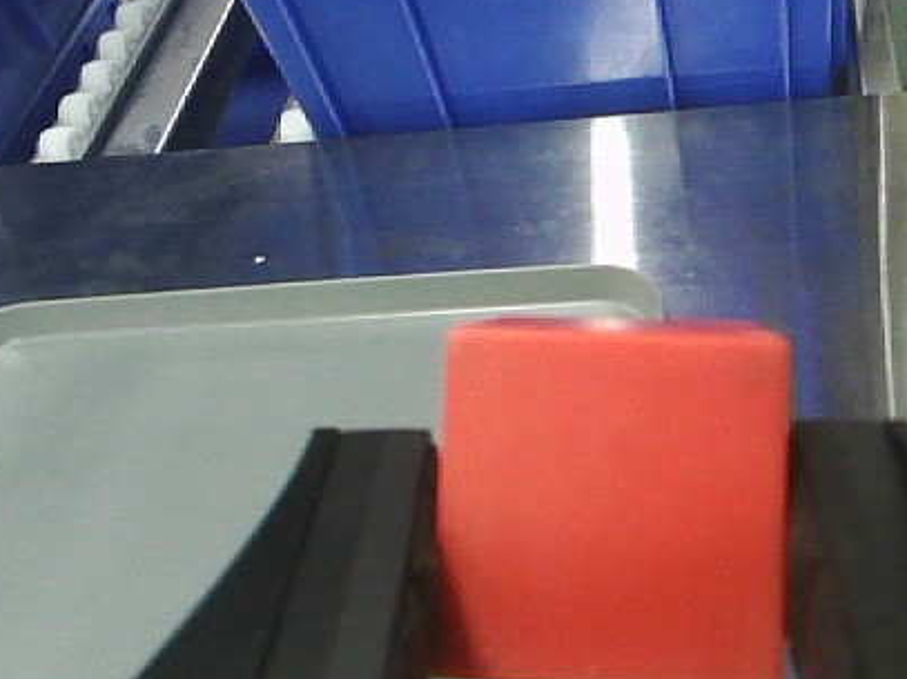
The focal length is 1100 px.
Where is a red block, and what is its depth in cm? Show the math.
Position in the image: (616, 448)
Endpoints: (439, 499), (785, 509)
Size in the image = sqrt((785 - 439)**2 + (509 - 499)**2) = 346 px
Actual size ~ 3.3 cm
Distance = focal length * actual size / size in the image = 1100 * 3.3 / 346 = 10.5 cm
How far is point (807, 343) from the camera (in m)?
0.454
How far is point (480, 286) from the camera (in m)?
0.490
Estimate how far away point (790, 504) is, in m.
0.106
